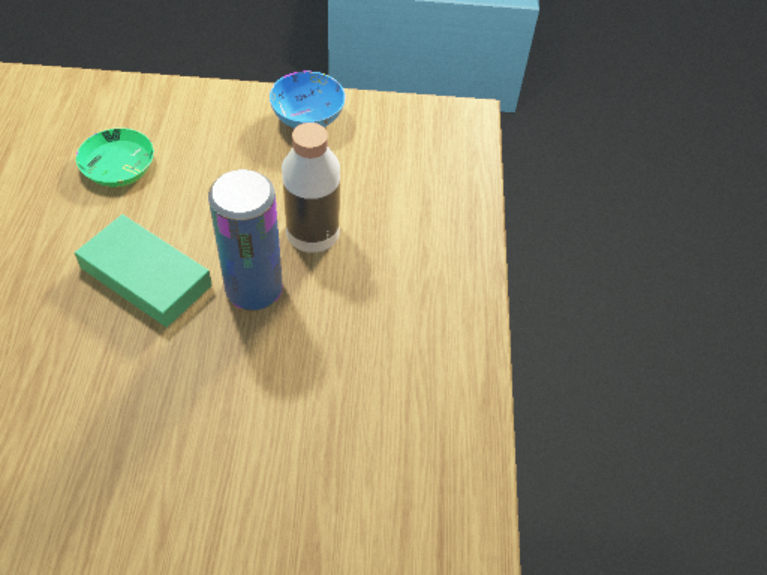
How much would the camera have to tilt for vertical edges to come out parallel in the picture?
54°
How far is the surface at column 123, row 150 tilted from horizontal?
0°
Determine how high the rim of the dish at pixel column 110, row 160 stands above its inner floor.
12 millimetres
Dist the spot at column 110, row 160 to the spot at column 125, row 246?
135 millimetres
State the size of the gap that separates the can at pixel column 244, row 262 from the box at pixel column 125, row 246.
12 millimetres
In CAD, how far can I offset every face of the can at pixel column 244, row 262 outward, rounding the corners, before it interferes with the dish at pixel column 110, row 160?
151 millimetres
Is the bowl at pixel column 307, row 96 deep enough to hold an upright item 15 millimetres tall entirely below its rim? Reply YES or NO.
YES
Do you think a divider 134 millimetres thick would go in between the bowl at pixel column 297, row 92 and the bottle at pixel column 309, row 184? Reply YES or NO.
NO
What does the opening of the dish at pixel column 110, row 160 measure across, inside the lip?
74 millimetres
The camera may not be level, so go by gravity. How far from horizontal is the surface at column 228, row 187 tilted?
0°
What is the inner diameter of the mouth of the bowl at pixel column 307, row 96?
77 millimetres
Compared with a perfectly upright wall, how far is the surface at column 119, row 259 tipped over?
90°
